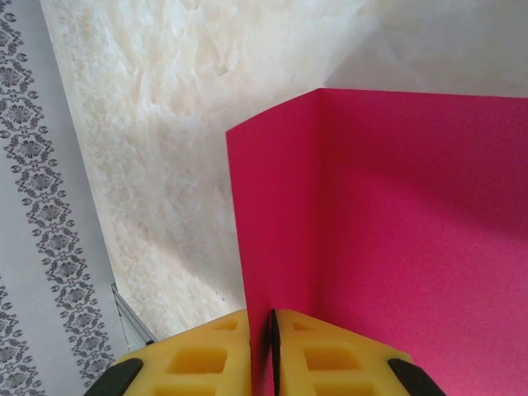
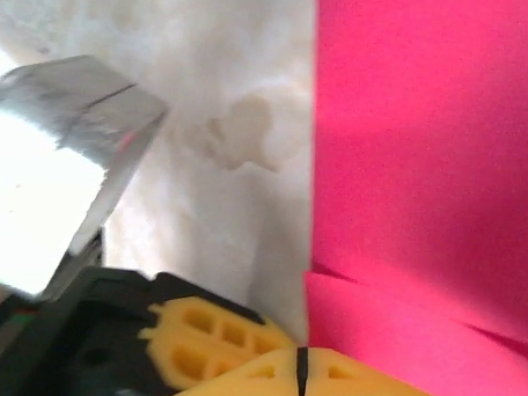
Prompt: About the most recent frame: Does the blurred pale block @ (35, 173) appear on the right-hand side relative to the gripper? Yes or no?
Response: no

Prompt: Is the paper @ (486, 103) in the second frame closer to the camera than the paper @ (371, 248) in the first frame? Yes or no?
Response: yes

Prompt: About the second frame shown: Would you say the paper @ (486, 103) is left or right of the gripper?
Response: right

